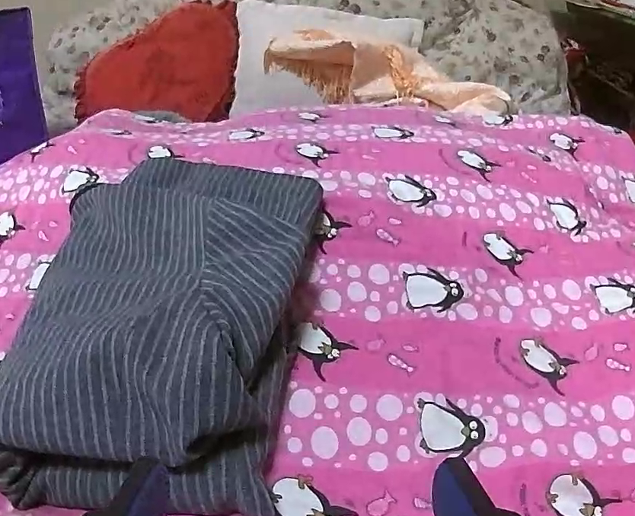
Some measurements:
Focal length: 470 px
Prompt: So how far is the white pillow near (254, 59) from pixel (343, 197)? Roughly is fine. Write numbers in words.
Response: sixty-one centimetres

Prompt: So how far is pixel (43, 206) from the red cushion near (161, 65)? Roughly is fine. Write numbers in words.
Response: fifty-eight centimetres

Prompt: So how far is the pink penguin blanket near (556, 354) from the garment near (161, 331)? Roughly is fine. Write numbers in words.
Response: thirty-one centimetres

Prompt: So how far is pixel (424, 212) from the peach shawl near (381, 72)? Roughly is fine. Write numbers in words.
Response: forty-nine centimetres

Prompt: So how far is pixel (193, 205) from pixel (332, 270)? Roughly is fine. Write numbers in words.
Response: fourteen centimetres

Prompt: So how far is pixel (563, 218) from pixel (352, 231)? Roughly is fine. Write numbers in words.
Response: twenty-five centimetres

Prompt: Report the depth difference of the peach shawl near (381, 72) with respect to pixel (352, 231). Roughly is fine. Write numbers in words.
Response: forty centimetres

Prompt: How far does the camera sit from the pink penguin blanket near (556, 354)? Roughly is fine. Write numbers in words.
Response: thirty-six centimetres

